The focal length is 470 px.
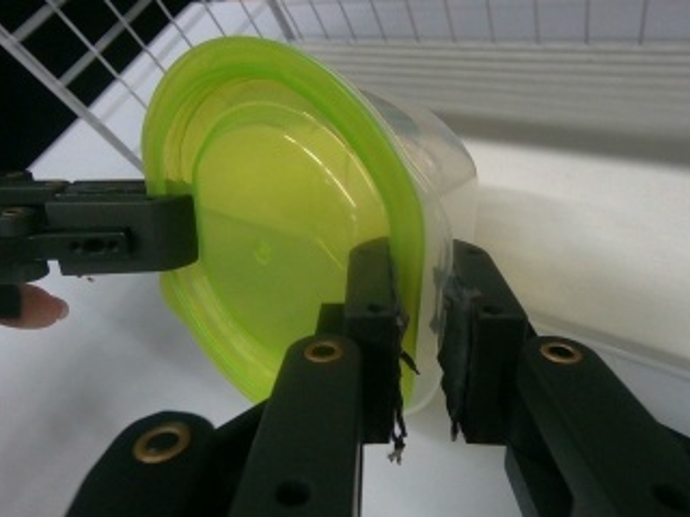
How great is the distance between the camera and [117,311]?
0.28 metres

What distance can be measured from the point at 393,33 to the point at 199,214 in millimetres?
219

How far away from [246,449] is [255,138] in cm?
8.9

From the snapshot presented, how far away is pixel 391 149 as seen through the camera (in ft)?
0.31

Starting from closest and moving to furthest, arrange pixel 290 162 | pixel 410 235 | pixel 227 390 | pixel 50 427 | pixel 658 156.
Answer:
1. pixel 410 235
2. pixel 290 162
3. pixel 658 156
4. pixel 227 390
5. pixel 50 427

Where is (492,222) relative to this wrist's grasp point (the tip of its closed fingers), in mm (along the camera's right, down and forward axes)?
(49, -24, 87)

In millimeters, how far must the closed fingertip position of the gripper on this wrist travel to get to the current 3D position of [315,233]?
31

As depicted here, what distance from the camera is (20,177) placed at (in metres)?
0.17

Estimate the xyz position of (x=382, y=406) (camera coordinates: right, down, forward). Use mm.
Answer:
(6, 25, 78)

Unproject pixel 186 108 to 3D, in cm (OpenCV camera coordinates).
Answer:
(-4.5, -4.3, 13.5)

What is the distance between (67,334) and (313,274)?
0.23 metres

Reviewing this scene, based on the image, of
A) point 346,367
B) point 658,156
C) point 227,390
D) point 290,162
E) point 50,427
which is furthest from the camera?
point 50,427

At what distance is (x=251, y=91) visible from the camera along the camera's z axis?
124 millimetres

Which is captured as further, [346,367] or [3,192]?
[3,192]

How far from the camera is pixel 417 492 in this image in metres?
0.17

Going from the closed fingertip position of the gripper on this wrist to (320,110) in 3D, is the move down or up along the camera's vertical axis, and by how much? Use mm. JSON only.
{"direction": "up", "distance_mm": 40}

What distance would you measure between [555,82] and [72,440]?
304 millimetres

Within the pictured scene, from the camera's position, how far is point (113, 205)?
130mm

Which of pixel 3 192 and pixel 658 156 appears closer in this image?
pixel 3 192

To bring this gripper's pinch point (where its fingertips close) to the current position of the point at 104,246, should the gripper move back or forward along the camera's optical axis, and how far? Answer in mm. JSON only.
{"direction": "forward", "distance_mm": 19}

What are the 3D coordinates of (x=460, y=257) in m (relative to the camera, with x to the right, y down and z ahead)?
(0.024, 0.000, 0.096)

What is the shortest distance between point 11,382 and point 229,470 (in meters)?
0.29

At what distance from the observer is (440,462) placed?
0.558ft

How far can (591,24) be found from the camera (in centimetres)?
24.4

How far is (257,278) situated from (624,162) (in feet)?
0.51

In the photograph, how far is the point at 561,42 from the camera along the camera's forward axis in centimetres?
24.1

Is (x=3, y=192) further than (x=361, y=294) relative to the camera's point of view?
Yes
